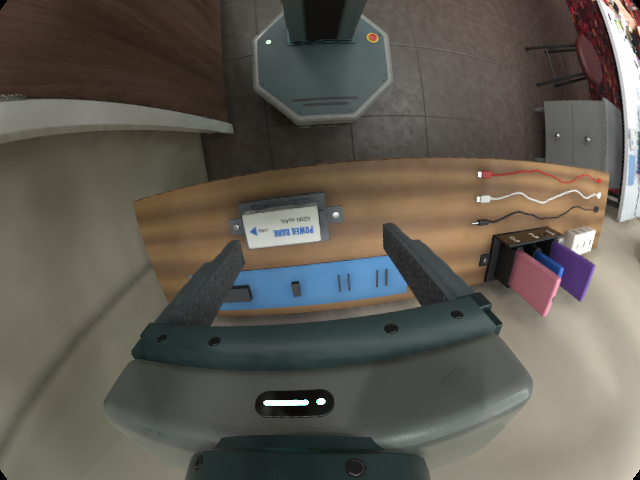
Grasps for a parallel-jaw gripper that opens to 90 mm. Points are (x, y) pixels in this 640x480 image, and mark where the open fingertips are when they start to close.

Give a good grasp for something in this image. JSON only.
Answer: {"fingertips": [[292, 185], [293, 245]]}

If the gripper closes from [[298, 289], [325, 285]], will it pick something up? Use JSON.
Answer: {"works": false, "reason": "finger_hits_object"}

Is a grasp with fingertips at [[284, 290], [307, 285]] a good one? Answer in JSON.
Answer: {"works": true}

